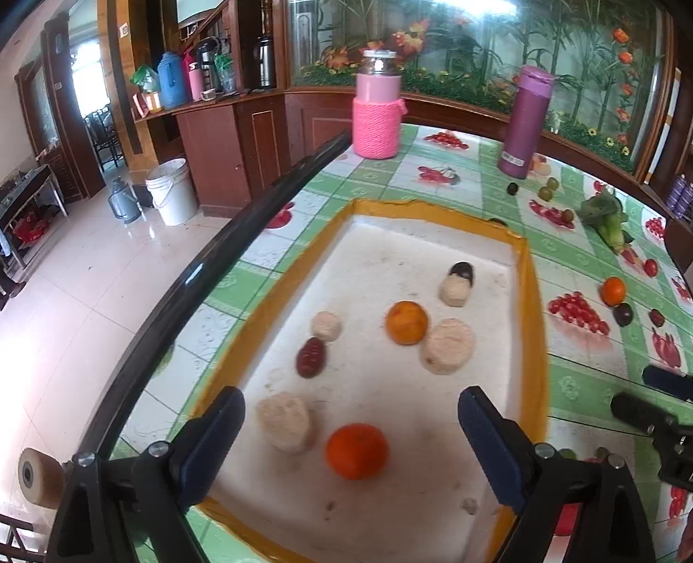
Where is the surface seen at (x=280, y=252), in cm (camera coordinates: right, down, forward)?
(-6.6, -3.0, 28.4)

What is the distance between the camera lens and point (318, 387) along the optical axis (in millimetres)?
186

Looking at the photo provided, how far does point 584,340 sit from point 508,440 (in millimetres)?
236

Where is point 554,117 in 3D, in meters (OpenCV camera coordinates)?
(0.912, -0.763, 0.882)

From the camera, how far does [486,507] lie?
12.1cm

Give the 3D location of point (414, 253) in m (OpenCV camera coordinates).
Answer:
(0.067, -0.029, 0.281)

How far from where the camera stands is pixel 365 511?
128mm

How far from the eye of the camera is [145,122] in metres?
1.31

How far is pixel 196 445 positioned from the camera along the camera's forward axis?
66 millimetres

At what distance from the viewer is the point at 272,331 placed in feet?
0.67

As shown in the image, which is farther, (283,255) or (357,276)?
(283,255)

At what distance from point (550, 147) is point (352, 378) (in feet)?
4.29

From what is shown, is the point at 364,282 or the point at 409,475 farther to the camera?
the point at 364,282

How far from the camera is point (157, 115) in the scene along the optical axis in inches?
46.82

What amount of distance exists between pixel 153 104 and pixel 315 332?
1.85 m

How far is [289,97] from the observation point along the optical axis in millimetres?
1169

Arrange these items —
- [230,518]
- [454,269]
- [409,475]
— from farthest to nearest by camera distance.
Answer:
[454,269] → [409,475] → [230,518]

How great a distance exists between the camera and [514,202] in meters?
0.38

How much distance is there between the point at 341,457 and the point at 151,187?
1.89 metres

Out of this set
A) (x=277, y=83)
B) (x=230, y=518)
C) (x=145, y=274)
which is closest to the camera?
(x=230, y=518)

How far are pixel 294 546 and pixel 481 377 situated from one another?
17.3 centimetres

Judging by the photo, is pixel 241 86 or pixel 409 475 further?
pixel 241 86
